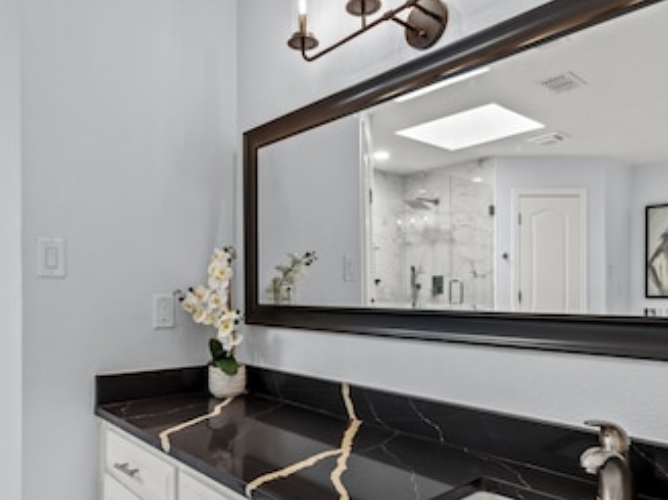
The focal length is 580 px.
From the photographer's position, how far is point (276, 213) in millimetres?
2095

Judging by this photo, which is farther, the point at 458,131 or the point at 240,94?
the point at 240,94

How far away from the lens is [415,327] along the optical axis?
61.9 inches

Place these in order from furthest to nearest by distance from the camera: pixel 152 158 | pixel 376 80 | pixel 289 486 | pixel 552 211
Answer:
pixel 152 158, pixel 376 80, pixel 552 211, pixel 289 486

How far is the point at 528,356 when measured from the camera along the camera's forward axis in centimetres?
133

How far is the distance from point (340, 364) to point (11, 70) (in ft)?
4.58

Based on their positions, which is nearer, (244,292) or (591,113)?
(591,113)

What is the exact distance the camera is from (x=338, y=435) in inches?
60.5

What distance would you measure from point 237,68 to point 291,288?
95 cm

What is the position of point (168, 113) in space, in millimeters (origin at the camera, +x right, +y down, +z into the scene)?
(-615, -498, 2161)

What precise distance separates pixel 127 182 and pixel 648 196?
1.61m

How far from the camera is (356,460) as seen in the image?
131cm

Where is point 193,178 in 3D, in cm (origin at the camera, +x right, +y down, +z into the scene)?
(-54, -27, 221)

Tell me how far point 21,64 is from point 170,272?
32.4 inches

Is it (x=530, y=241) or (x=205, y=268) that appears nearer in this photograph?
(x=530, y=241)

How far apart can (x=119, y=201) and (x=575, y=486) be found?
1645 mm

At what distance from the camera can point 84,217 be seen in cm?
194

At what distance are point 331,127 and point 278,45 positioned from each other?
47cm

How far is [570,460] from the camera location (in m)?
1.20

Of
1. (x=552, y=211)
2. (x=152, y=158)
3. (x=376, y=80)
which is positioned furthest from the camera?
(x=152, y=158)

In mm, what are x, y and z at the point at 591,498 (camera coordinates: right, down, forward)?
(482, 471, 1074)

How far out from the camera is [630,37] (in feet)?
3.97

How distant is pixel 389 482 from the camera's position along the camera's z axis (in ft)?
3.81
